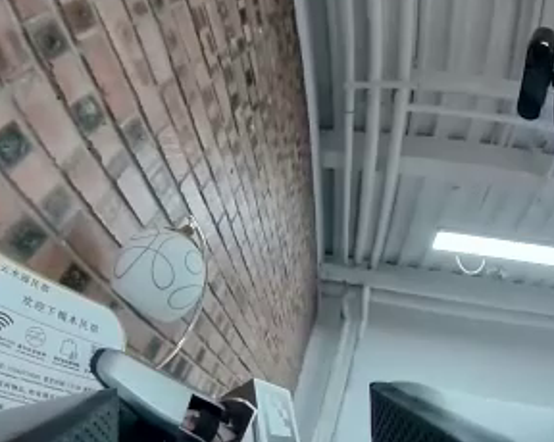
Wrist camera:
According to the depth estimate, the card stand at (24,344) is 0.13 m from the camera.
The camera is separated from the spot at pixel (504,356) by 2.63 m.
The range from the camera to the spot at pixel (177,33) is 0.50 m.
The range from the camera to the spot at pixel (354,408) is 2.54 m.
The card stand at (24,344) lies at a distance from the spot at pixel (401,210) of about 2.89 m.
